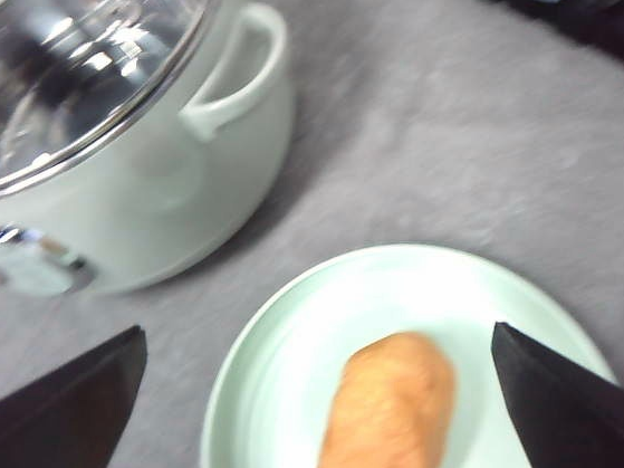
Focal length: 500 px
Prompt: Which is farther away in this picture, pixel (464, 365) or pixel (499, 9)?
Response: pixel (499, 9)

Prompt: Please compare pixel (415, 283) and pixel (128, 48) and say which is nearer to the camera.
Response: pixel (415, 283)

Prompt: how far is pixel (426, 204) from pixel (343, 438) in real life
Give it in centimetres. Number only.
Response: 15.7

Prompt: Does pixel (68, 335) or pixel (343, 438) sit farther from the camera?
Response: pixel (68, 335)

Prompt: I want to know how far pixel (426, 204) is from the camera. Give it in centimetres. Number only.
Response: 31.9

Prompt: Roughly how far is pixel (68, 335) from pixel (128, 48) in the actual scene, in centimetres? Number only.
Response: 21.2

